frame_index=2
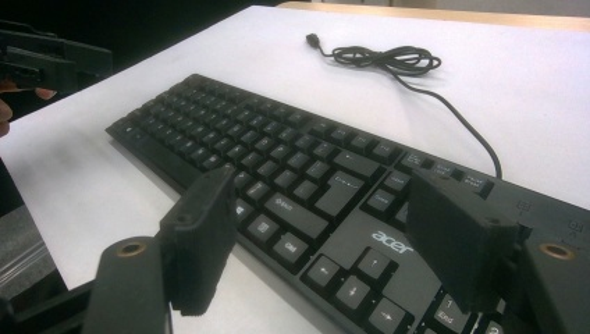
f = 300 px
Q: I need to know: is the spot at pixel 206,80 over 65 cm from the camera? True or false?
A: false
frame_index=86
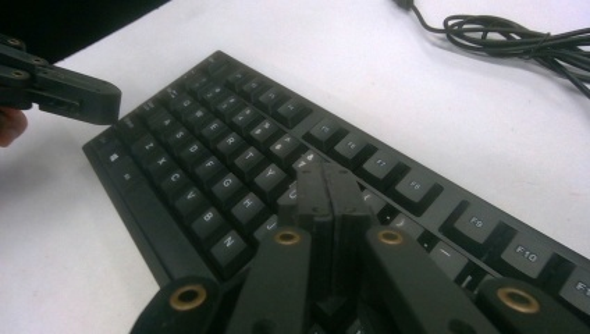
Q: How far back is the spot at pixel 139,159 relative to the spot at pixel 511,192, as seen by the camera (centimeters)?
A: Approximately 4.0 cm.
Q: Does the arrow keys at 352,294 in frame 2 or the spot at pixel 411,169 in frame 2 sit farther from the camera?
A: the spot at pixel 411,169 in frame 2
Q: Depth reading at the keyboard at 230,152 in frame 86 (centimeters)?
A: Around 17.4 cm.
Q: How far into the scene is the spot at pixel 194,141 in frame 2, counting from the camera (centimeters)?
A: The depth is 28.0 cm.
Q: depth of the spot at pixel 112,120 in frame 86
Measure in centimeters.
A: The spot at pixel 112,120 in frame 86 sits about 19.5 cm away.
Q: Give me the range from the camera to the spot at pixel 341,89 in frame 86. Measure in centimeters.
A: Depth: 21.9 cm.
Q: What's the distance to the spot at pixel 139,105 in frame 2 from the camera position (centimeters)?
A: 39.3 cm.
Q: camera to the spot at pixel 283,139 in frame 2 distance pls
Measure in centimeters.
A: 24.8 cm or so.
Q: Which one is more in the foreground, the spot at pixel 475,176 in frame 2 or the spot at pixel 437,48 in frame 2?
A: The closer one is the spot at pixel 475,176 in frame 2.
